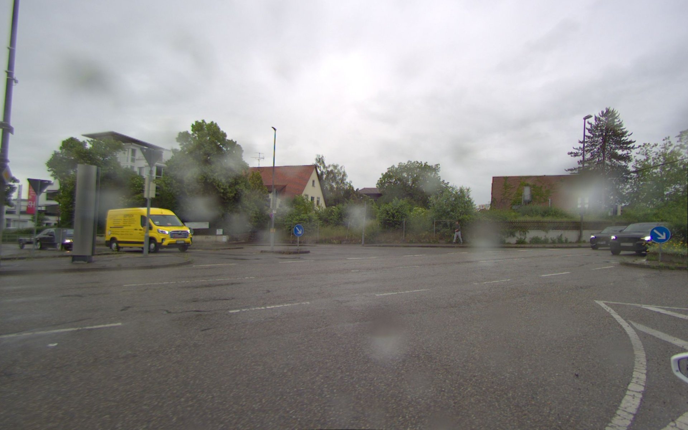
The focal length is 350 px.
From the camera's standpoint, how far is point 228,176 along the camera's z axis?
1305 inches

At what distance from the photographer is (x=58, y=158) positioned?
38.2 metres

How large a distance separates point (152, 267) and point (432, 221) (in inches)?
871

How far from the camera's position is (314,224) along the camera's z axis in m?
32.1

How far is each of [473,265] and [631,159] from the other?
218 ft

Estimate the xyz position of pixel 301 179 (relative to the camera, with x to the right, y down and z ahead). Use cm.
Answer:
(-682, -552, 5288)

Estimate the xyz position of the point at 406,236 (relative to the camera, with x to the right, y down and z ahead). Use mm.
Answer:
(4808, 1449, 28137)

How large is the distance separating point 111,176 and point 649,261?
4331 cm

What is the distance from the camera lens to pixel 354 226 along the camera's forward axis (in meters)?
31.3

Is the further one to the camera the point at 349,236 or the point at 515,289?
the point at 349,236

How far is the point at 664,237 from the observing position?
13599 mm

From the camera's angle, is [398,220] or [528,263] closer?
[528,263]

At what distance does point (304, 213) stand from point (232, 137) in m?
10.6

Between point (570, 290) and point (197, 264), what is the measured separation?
985 cm

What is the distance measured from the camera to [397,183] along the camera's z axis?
7285 cm

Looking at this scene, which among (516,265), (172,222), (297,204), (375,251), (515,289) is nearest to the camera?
(515,289)

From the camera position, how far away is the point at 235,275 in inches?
344

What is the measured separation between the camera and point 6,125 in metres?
10.5

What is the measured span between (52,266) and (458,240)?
23392 mm

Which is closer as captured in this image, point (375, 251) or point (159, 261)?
point (159, 261)

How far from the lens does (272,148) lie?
32.1m

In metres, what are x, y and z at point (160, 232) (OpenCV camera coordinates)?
(-9.79, 0.76, 18.56)

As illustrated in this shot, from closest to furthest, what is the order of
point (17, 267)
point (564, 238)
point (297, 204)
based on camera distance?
point (17, 267) < point (564, 238) < point (297, 204)
